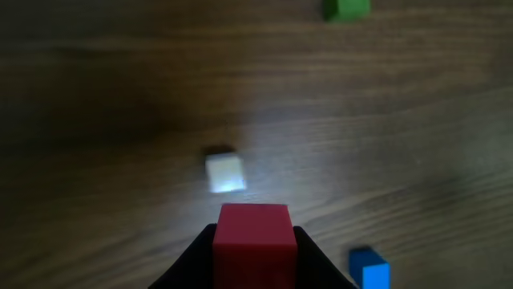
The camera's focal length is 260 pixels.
Operator: Would a finger opening of 4 cm be too small for the white cube seen at [226, 173]? Reply YES or NO.
Robot: NO
Operator: Which way, closer to the camera or farther from it, must the red cube seen at [254, 236] be carried to arrive at the white cube seen at [226, 173]?
Robot: farther
